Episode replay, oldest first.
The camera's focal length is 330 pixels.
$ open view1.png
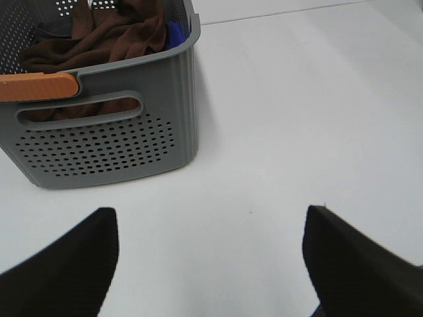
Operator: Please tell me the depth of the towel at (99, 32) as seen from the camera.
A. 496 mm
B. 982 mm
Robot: A
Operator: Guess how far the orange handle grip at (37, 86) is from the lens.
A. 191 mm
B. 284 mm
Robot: B
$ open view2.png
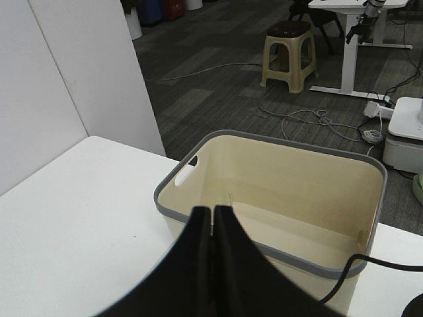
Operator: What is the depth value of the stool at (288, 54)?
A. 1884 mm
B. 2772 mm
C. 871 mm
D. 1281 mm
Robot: B
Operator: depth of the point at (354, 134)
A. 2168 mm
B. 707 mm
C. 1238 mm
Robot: A
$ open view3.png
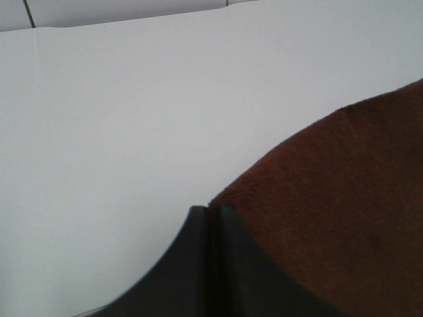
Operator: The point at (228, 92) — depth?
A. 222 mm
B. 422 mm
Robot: B
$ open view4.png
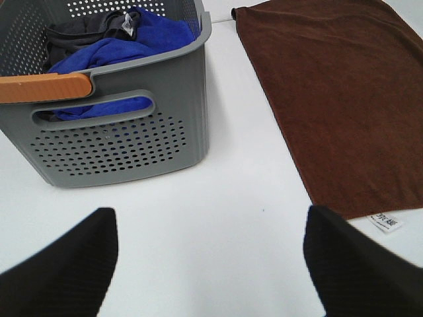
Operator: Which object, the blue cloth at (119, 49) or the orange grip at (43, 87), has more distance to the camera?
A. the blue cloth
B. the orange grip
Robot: A
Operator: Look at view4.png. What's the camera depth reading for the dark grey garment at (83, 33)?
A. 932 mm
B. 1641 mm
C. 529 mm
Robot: C
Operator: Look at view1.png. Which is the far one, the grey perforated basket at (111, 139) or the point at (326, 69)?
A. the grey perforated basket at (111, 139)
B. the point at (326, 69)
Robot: B
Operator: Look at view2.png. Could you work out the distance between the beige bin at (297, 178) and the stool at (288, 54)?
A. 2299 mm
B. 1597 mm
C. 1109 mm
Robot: A
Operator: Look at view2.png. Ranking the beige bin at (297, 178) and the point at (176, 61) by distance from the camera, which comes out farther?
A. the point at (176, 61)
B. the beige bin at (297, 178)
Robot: A
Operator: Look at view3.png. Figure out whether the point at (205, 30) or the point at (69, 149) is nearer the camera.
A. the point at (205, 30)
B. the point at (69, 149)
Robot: B
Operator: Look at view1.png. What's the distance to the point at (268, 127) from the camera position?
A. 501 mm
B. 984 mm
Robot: A
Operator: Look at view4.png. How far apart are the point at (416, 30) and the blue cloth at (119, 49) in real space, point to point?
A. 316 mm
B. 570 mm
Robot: B
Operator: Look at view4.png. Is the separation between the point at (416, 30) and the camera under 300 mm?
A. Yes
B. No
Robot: B
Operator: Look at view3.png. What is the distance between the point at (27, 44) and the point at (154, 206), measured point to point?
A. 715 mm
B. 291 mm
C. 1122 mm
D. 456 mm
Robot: D
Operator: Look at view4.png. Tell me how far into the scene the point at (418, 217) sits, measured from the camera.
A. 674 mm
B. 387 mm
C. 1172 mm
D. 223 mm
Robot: B
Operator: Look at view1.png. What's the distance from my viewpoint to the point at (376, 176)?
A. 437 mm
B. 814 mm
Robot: A
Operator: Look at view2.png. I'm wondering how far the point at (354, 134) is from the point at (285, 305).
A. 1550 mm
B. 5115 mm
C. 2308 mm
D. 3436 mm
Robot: C
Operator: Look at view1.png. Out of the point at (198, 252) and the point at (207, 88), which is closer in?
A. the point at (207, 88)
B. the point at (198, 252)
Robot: B
